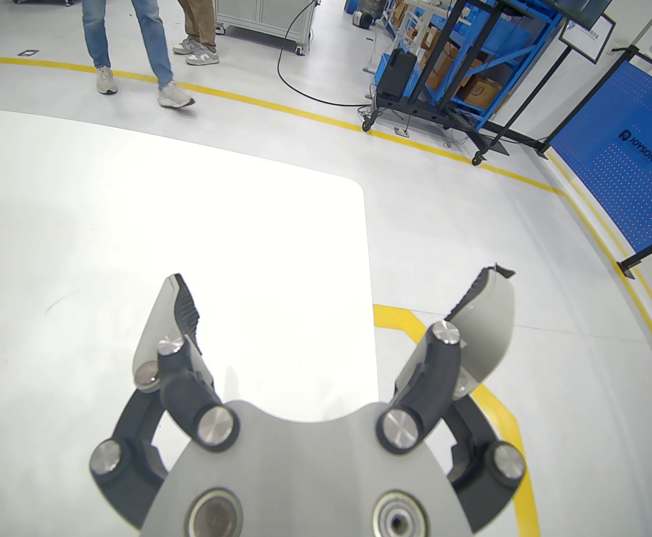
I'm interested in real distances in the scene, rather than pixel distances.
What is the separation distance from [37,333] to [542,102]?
3602 mm

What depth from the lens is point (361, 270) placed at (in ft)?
1.142

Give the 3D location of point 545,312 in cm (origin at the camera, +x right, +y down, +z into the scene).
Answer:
(118.8, 24.5, 132.2)

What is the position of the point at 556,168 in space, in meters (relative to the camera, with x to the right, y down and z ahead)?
(2.491, -1.078, 2.546)

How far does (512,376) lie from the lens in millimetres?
1065

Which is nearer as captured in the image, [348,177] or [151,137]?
[151,137]

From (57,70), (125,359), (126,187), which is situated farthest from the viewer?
(57,70)

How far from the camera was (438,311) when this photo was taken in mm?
1126

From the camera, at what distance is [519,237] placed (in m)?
1.616

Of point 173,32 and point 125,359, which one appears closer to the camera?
point 125,359

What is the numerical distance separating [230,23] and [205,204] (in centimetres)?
307.4

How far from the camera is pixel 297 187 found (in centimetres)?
39.3

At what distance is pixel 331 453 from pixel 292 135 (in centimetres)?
174.9

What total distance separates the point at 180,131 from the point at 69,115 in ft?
1.986

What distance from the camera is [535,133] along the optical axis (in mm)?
2561

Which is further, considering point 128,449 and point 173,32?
point 173,32

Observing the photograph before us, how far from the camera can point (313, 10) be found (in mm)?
2171

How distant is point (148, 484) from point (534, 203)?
2600mm

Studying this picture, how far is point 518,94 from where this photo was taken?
2229mm

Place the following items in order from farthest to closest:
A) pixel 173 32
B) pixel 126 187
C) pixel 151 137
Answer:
1. pixel 173 32
2. pixel 151 137
3. pixel 126 187

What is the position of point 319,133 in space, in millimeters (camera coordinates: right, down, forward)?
(-58, -911, 1630)

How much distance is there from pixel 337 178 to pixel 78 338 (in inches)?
15.90

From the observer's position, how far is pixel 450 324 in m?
0.079
